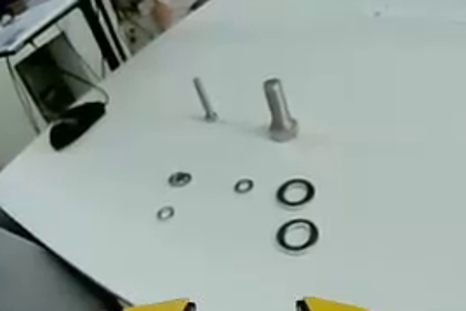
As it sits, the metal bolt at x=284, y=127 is 7 cm tall.
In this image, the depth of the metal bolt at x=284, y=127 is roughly 40 cm.
